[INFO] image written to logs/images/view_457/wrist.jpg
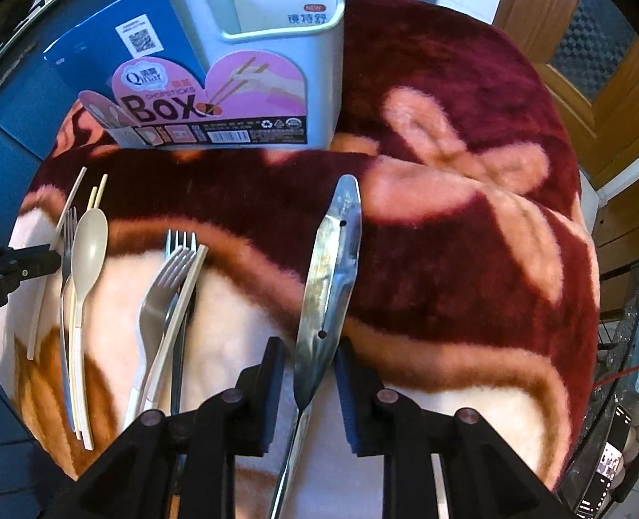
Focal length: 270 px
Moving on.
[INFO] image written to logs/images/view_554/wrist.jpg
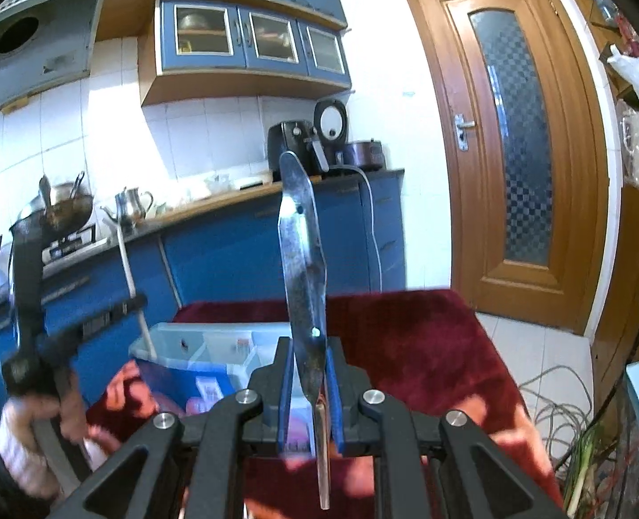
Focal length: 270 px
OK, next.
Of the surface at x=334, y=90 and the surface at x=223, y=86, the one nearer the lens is the surface at x=223, y=86.
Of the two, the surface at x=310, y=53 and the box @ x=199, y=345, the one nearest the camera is the box @ x=199, y=345.
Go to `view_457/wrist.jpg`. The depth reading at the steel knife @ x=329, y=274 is 113 mm.
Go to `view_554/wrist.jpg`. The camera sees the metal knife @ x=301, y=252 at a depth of 105 mm.
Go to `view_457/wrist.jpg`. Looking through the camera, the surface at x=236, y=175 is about 148 mm away.
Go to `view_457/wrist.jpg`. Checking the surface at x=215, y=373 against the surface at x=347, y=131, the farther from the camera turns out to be the surface at x=347, y=131.
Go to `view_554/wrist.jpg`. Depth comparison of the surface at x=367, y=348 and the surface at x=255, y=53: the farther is the surface at x=255, y=53.
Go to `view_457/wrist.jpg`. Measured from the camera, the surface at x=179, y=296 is 122 mm away.
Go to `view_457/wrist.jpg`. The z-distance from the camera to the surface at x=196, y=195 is 147 mm.
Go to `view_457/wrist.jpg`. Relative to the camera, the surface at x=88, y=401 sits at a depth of 114 mm.
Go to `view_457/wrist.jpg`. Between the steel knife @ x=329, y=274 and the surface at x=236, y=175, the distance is 84 mm.
